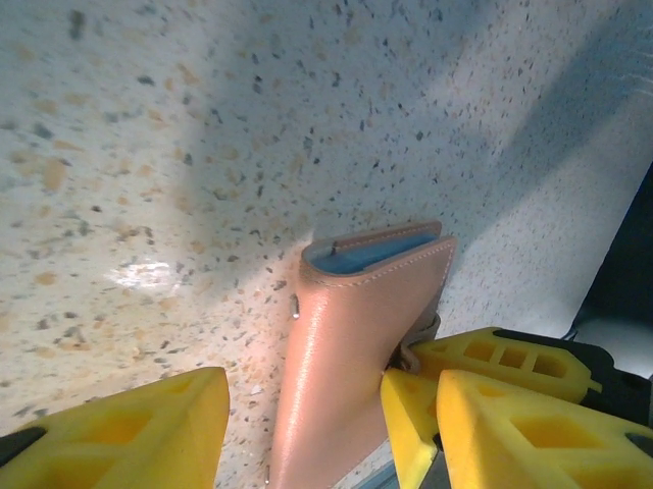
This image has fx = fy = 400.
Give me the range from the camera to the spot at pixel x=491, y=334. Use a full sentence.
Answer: Seen from the camera, the spot at pixel x=491, y=334 lies at a depth of 15.2 centimetres.
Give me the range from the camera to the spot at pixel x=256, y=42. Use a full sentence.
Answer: Seen from the camera, the spot at pixel x=256, y=42 lies at a depth of 8.4 centimetres.
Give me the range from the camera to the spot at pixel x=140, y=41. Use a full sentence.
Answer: Seen from the camera, the spot at pixel x=140, y=41 lies at a depth of 6.9 centimetres.
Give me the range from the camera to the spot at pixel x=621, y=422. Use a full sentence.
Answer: Seen from the camera, the spot at pixel x=621, y=422 lies at a depth of 6.5 centimetres.
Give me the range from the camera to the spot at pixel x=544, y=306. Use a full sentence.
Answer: Seen from the camera, the spot at pixel x=544, y=306 lies at a depth of 39.5 centimetres.
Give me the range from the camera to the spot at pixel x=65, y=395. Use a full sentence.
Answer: Seen from the camera, the spot at pixel x=65, y=395 lies at a depth of 8.5 centimetres.
